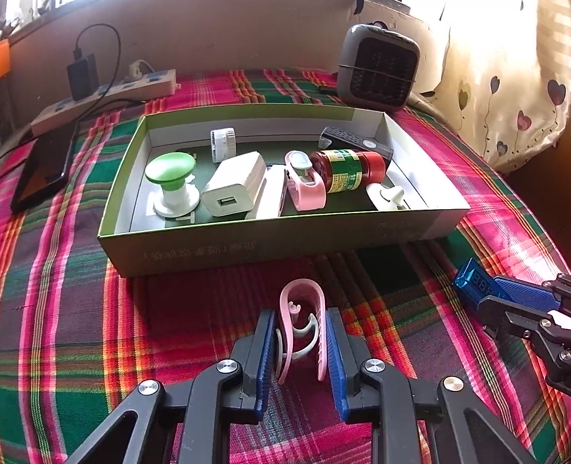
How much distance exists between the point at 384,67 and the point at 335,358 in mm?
377

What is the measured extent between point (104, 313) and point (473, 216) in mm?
313

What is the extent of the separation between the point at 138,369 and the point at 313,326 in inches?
3.52

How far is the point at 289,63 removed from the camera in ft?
1.443

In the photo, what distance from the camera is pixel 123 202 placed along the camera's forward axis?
14.1 cm

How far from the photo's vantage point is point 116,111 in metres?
0.279

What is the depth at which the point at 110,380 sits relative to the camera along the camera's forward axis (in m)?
0.092

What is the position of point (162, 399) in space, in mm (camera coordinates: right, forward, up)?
(-38, 60, -50)

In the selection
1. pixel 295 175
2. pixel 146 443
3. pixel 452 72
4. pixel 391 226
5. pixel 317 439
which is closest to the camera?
pixel 146 443

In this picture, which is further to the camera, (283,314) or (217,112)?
(217,112)

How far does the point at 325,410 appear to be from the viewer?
0.326 feet

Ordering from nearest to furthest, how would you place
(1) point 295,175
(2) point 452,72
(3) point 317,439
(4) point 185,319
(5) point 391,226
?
(3) point 317,439 → (4) point 185,319 → (5) point 391,226 → (1) point 295,175 → (2) point 452,72

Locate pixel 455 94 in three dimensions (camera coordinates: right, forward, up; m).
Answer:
(0.401, 0.463, 0.342)

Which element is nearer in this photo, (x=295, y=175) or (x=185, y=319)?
(x=185, y=319)

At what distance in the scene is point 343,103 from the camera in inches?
14.03

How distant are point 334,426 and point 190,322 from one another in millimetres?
88

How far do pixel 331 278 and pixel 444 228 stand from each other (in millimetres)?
102

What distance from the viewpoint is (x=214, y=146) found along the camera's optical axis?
187 mm

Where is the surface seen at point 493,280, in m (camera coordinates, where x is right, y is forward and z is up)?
(0.141, 0.133, -0.030)

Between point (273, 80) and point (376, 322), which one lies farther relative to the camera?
point (273, 80)

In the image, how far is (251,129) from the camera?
0.758 feet

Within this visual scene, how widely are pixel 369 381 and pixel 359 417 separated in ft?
0.041

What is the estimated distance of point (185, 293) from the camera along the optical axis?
0.131 m
